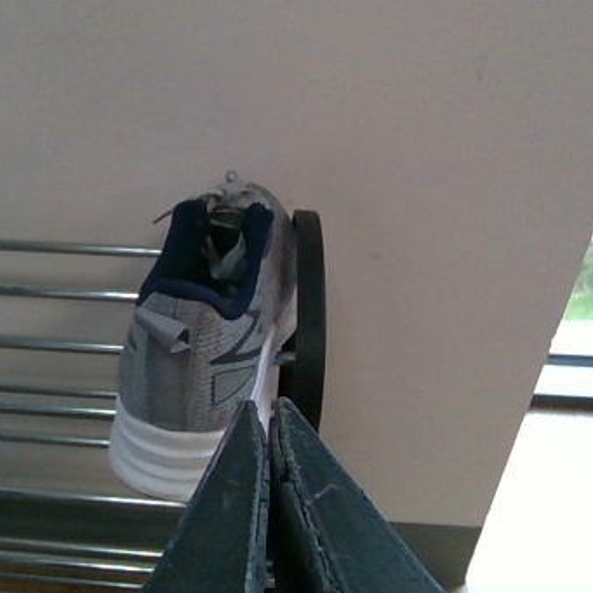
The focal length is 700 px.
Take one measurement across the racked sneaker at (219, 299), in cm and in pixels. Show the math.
Real span ≈ 18.5 cm
Opposite edges: (161, 498), (253, 185)
Span in pixels = √((253 - 161)² + (498 - 185)²) = 326 px
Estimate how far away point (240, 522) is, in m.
0.072
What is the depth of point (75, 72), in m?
0.505
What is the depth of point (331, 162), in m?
0.529
